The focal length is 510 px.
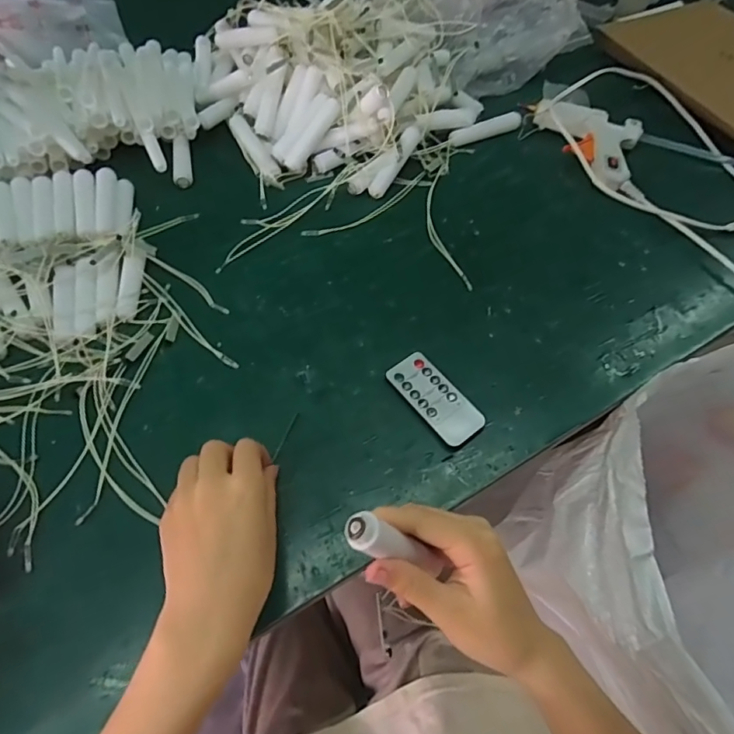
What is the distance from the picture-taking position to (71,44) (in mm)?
654

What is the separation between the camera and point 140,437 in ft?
1.325

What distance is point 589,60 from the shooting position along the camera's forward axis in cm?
73.2

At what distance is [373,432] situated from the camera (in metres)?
0.407

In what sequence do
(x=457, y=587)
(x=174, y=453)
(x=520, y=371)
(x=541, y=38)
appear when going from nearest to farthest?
(x=457, y=587) < (x=174, y=453) < (x=520, y=371) < (x=541, y=38)

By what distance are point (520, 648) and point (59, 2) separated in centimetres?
89.8

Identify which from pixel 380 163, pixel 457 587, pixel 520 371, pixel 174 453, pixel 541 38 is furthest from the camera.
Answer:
pixel 541 38

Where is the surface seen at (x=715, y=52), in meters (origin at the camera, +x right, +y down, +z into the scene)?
(0.470, -0.425, 0.678)

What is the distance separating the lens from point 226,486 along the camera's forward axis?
31.3 centimetres

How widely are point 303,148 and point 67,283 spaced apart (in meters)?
0.277

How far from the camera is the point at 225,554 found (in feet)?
0.979

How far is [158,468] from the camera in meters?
0.389

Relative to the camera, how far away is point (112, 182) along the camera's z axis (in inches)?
20.84

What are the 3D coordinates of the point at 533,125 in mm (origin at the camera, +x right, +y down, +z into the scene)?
(203, -295, 611)

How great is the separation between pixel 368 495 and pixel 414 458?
0.046 m

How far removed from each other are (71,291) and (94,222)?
0.260 feet

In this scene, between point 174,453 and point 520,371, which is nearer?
point 174,453

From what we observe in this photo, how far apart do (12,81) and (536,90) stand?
0.630 meters

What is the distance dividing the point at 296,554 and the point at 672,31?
84.4 cm

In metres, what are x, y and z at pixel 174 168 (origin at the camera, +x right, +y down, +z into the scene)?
(-0.216, -0.224, 0.558)

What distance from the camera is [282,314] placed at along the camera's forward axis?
0.467m

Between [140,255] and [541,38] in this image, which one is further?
[541,38]

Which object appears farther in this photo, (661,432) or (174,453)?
(661,432)
